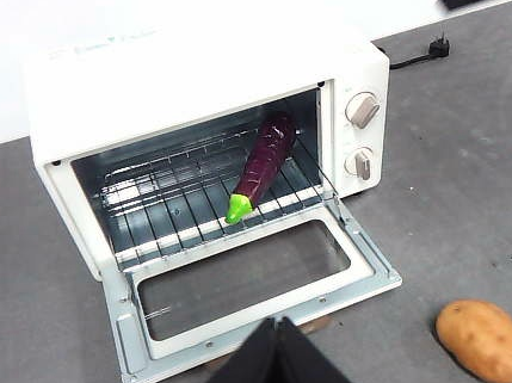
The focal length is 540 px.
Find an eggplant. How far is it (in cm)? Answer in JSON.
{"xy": [261, 159], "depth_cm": 61.1}
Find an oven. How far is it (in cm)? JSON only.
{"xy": [197, 65], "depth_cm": 57.1}
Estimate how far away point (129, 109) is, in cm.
52.7
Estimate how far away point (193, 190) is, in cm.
69.3
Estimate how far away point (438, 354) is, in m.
0.542
